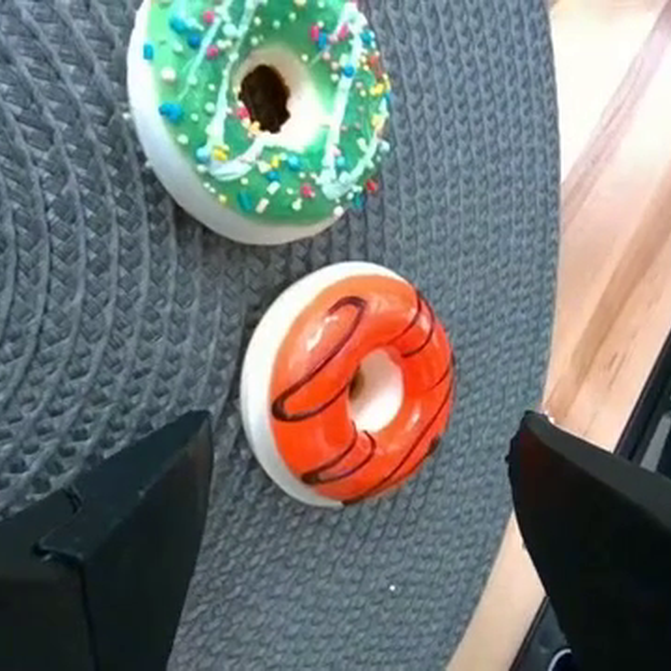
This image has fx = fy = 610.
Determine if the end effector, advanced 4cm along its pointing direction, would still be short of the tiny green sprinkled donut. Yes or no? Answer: No.
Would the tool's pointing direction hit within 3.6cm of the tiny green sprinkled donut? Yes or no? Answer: No.
